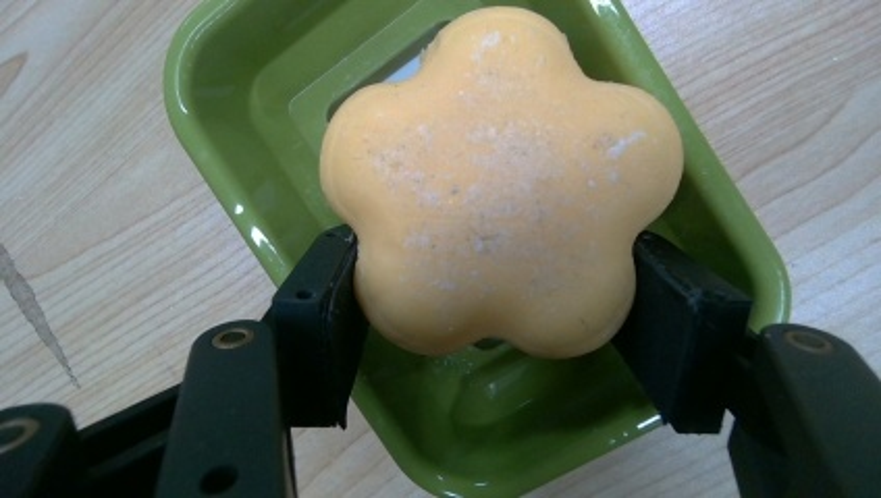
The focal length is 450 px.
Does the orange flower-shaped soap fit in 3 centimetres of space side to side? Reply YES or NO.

NO

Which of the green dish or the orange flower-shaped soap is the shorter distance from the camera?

the orange flower-shaped soap

